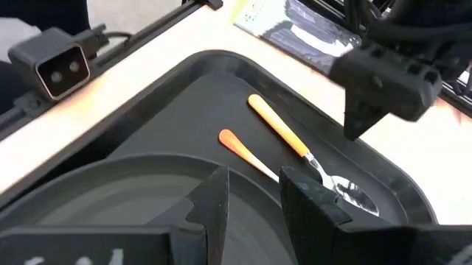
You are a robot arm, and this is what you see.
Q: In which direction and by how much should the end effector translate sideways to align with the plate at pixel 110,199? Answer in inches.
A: 4.3 inches to the left
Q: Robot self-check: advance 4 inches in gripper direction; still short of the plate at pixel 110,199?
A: nope
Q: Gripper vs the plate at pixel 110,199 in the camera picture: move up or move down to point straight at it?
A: down
